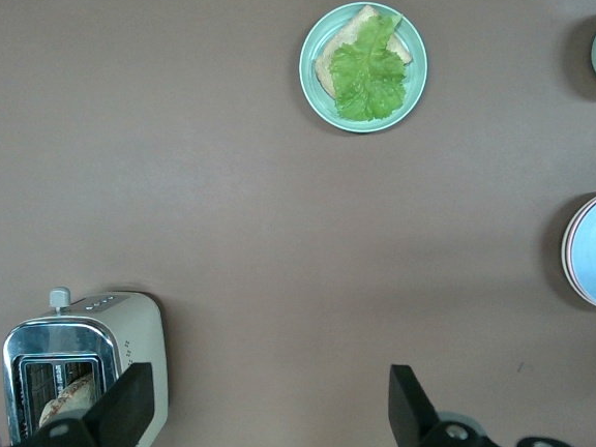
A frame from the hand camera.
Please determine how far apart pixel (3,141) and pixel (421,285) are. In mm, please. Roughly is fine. 732
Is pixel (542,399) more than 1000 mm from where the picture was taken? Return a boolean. false
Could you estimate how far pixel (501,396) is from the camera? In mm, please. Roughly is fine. 669
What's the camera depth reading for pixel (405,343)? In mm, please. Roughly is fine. 667
